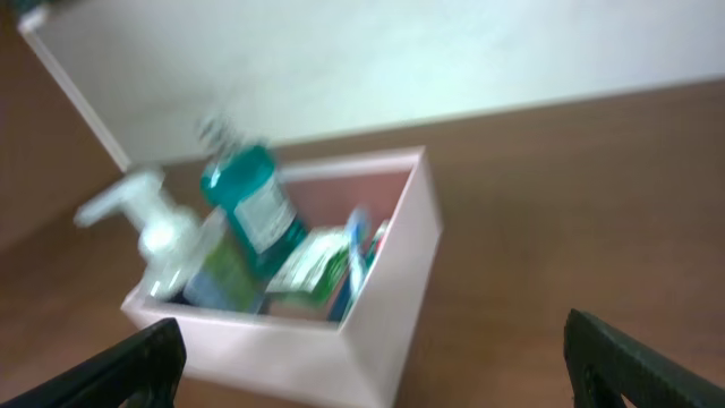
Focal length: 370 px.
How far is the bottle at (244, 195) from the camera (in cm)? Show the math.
Real size: about 6.3 cm
Opposite edges: (223, 209), (276, 175)
Apparent size = sqrt((276 - 223)^2 + (209 - 175)^2) = 63 px
Distance = focal length * real size / apparent size = 370 * 6.3 / 63 = 37.0 cm
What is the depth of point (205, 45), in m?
0.68
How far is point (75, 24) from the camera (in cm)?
75.6
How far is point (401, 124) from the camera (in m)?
0.64
